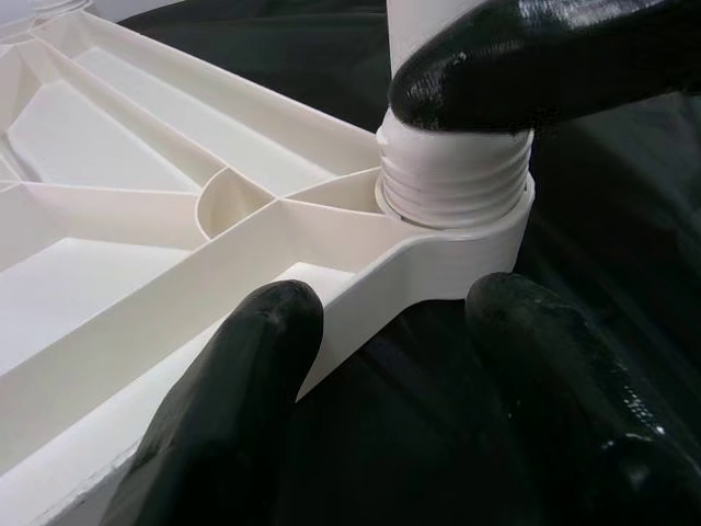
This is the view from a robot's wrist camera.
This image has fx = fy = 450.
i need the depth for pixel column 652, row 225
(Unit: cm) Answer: about 16.5 cm
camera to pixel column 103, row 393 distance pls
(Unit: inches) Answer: about 5.1 in
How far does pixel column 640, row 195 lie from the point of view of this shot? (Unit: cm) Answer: about 17.8 cm
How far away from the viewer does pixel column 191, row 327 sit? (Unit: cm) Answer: about 13.6 cm
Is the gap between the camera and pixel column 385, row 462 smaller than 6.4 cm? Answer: no
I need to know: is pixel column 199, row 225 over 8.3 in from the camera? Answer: no
